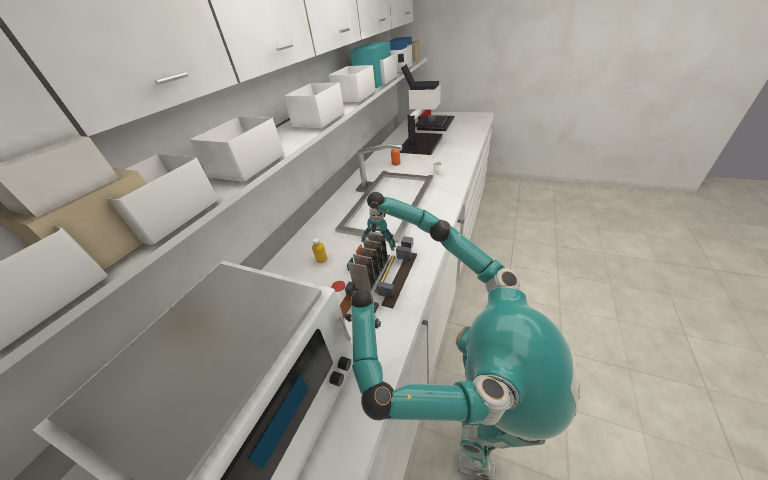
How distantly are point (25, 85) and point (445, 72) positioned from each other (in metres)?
3.665

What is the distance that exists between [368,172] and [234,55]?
1408 millimetres

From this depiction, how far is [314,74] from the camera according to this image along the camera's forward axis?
224.8 centimetres

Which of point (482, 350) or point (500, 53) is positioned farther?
point (500, 53)

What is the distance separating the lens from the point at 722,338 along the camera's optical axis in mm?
2095

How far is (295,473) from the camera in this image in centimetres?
94.3

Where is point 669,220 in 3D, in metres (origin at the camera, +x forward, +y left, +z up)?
(3.096, -2.958, 0.202)

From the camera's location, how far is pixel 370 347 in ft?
2.789

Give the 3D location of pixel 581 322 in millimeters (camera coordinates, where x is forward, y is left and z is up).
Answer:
(2299, -1519, -635)

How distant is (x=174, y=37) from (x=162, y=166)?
0.467 m

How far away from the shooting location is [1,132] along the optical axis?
2.448ft

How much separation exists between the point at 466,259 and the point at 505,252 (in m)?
1.982

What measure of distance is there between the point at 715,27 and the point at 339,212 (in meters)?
3.643

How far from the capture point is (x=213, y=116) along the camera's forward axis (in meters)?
1.557

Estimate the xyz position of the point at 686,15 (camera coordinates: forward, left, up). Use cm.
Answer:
(262.7, -265.8, 197.3)

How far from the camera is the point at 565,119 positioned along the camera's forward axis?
3.444m

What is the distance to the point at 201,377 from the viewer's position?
2.513 ft

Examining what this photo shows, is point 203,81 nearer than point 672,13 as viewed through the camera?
Yes

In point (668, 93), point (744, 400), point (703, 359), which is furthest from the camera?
point (668, 93)

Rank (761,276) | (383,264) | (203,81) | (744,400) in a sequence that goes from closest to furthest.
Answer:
(203,81) → (383,264) → (744,400) → (761,276)

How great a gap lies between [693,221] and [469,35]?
3037mm

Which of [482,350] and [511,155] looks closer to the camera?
[482,350]

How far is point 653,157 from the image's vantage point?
132.15 inches
